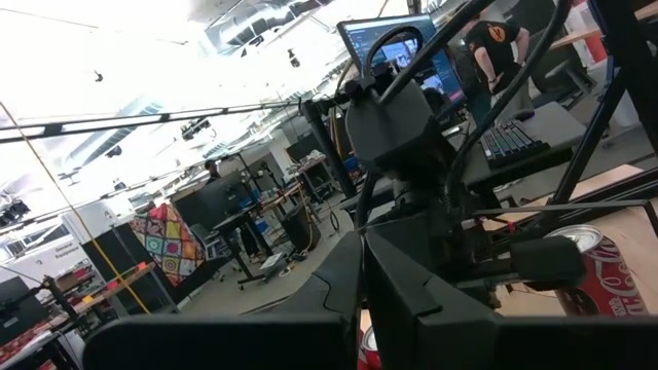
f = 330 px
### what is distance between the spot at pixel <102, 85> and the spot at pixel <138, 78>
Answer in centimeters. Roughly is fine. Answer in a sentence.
The Euclidean distance from the spot at pixel <102, 85> to the spot at pixel <138, 78> measures 37 cm.

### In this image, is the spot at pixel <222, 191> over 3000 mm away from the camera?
Yes

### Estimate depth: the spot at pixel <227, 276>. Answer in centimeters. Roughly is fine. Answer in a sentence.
In this image, the depth of the spot at pixel <227, 276> is roughly 531 cm.

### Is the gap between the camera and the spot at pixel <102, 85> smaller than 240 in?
Yes

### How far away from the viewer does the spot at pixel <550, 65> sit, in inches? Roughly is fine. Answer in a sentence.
The spot at pixel <550, 65> is at a depth of 119 in.

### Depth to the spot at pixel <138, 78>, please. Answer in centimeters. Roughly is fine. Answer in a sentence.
From the lens, the spot at pixel <138, 78> is about 375 cm away.

